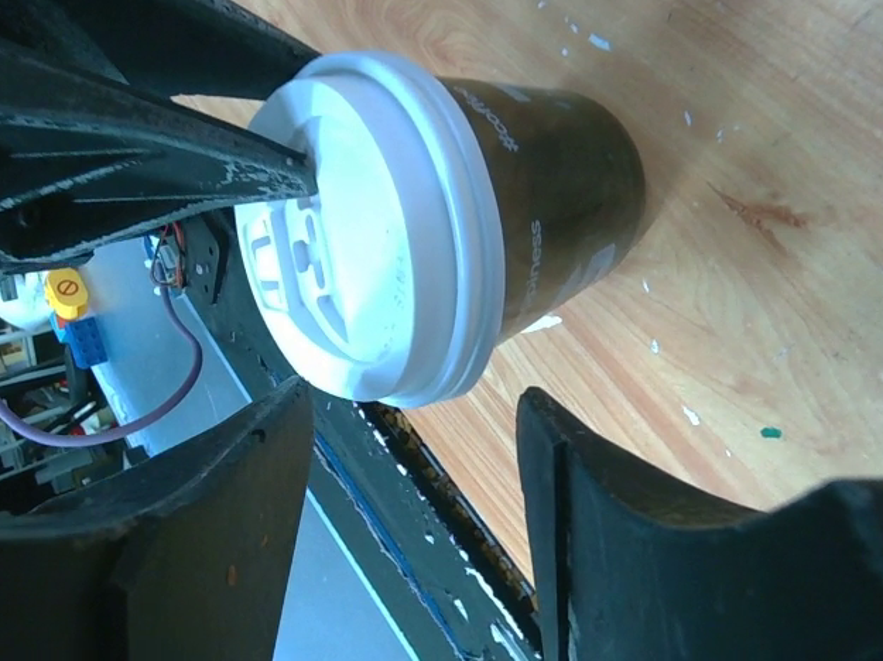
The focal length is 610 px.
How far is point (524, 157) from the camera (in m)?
0.14
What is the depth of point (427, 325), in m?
0.13
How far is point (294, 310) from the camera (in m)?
0.16
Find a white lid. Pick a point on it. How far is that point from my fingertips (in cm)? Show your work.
Where the fingertips would meet: at (413, 392), depth ~ 14.9 cm
White lid: at (375, 264), depth ~ 13.5 cm
Ahead = object depth - fingertip depth = 13.5 - 14.9 = -1.4 cm
Right of the fingertips ~ -0.8 cm
Down from the fingertips ~ -3.0 cm
Total distance = sqrt(ahead**2 + right**2 + down**2) = sqrt((-1.4)**2 + (-0.8)**2 + (-3.0)**2) = 3.4 cm
